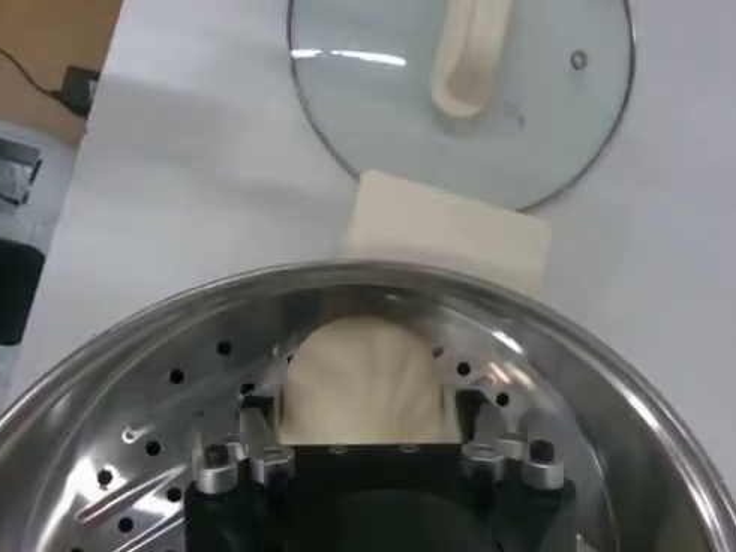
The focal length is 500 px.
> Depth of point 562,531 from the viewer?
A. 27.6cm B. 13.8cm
B.
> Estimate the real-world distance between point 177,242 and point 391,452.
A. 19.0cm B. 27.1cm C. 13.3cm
B.
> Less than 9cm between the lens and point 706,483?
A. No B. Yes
A.
